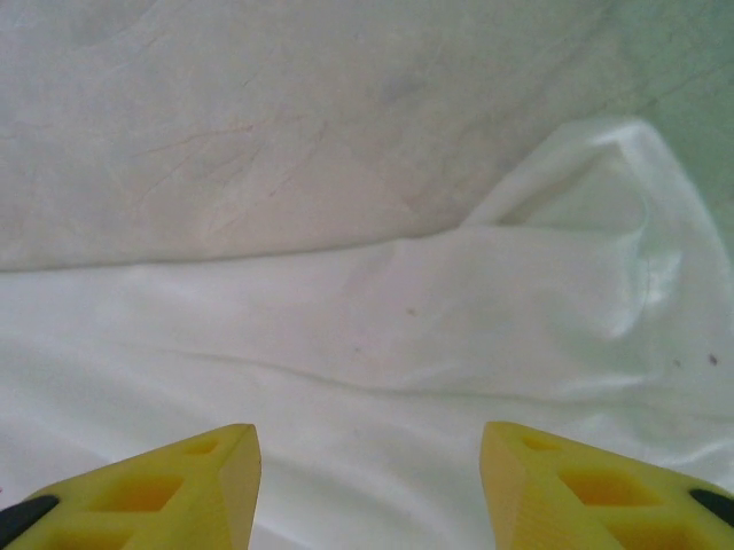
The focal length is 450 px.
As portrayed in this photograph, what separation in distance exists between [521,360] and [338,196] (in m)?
0.08

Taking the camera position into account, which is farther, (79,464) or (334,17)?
(79,464)

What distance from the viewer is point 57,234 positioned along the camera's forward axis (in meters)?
0.20

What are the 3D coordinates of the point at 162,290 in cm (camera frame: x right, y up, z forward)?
(-8.1, -0.6, 18.3)

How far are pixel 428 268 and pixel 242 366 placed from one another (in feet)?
0.28

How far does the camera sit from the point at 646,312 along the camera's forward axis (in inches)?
4.90

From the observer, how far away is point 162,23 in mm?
156

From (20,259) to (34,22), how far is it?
0.336 ft

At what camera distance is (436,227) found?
0.458 feet

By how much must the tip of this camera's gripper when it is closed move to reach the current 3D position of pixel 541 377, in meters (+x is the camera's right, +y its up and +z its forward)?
(0.054, 0.004, 0.046)

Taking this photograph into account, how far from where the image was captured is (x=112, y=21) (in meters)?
0.16

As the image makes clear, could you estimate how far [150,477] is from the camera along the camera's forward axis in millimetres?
71

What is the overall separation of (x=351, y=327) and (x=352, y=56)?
0.285ft

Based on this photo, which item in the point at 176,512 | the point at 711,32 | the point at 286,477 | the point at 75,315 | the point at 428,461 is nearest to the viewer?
the point at 176,512

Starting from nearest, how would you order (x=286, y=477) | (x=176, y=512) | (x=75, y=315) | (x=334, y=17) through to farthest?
(x=176, y=512), (x=334, y=17), (x=286, y=477), (x=75, y=315)

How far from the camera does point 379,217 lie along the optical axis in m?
0.14

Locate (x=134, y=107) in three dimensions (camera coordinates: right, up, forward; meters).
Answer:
(-0.085, 0.064, 0.168)

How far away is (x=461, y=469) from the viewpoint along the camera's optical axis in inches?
6.06

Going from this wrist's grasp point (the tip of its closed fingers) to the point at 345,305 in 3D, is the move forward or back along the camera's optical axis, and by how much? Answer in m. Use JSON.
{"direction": "forward", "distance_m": 0.063}

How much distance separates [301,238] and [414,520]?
4.37 inches

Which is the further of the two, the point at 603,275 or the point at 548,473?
the point at 603,275

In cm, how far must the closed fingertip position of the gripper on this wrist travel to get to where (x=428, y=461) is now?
7.5

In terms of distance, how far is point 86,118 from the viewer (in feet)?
0.58

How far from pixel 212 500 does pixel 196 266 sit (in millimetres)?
119

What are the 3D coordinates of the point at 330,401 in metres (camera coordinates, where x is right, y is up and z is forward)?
(-0.011, -0.046, 0.166)

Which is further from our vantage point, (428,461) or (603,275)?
(428,461)

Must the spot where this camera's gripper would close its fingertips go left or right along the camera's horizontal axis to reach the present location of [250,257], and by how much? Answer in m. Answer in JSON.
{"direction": "left", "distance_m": 0.042}
